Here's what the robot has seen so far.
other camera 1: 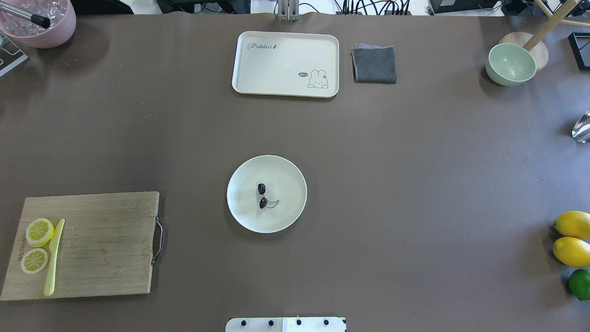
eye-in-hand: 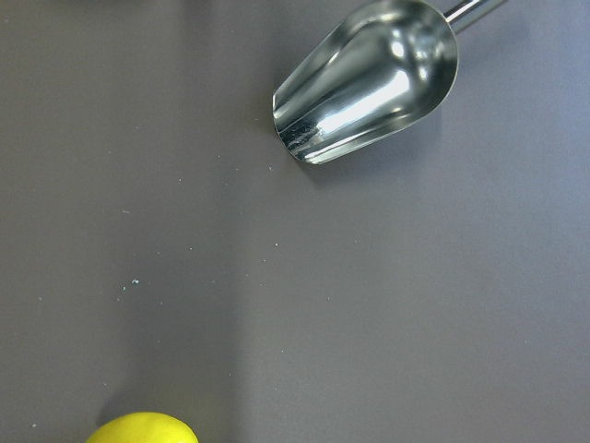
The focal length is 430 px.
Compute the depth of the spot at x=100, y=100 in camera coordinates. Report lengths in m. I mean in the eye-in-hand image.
It's 0.357 metres away.

